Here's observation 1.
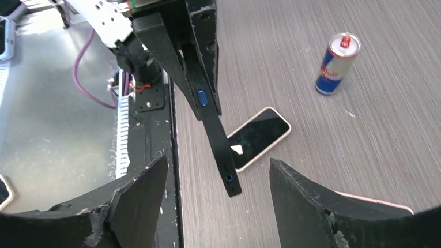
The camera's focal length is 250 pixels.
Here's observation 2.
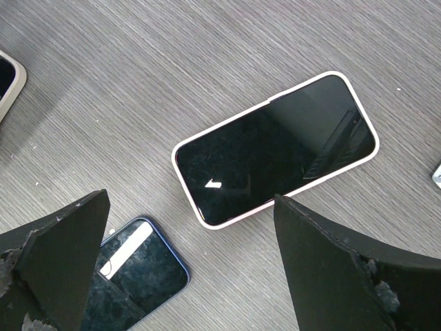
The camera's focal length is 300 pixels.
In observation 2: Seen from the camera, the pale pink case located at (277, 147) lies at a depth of 234 mm.
